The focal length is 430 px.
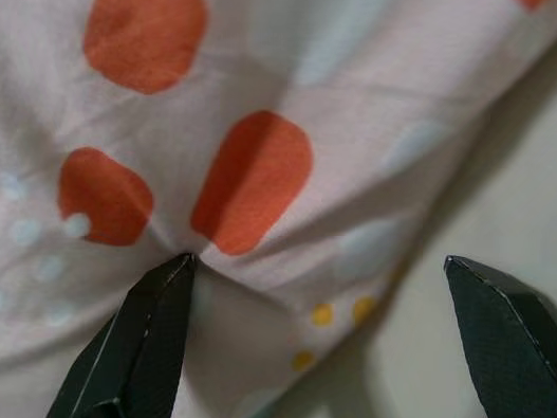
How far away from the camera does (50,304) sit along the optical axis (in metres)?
0.096

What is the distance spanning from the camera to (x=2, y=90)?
79mm

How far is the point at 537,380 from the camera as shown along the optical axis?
73 mm

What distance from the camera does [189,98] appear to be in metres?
0.082

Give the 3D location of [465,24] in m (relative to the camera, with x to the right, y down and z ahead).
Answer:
(0.034, -0.034, 0.078)

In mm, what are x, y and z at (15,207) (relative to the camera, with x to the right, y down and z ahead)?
(-53, 0, 88)

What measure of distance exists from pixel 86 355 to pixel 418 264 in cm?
8.3

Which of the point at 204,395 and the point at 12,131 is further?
the point at 204,395

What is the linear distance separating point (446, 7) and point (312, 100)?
0.096ft

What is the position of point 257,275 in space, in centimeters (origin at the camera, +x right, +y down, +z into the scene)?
(-0.5, 1.6, 10.4)

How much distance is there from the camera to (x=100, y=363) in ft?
0.242

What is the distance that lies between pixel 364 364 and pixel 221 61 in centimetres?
9.5

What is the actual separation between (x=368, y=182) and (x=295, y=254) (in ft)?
0.081

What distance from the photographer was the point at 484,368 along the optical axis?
3.60 inches

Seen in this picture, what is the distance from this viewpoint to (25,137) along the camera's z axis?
0.271 ft

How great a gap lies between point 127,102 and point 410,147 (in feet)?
0.187

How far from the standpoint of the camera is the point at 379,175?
9.2cm

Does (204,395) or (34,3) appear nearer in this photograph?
(34,3)

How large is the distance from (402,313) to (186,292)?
0.060m

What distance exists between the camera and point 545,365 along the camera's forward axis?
0.236 feet
